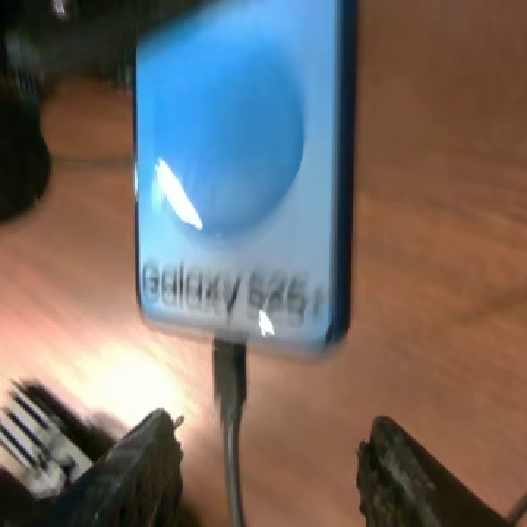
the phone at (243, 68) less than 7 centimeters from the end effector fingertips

no

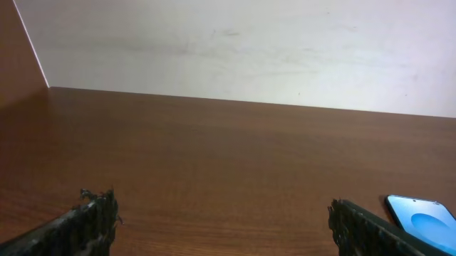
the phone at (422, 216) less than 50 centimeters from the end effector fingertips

yes

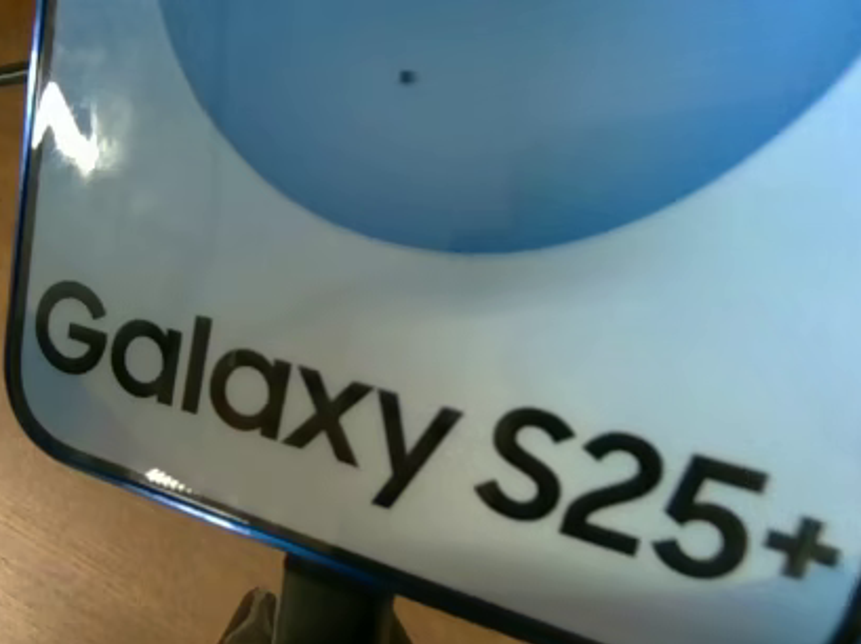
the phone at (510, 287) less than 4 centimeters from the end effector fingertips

no

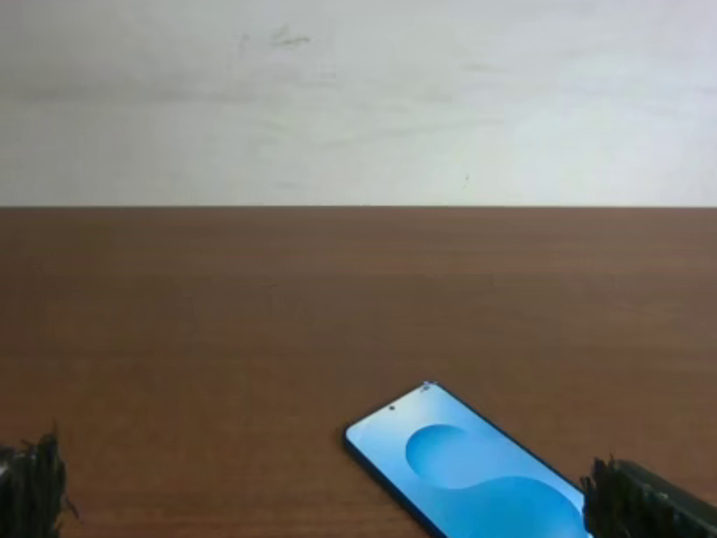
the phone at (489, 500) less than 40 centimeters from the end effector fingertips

yes

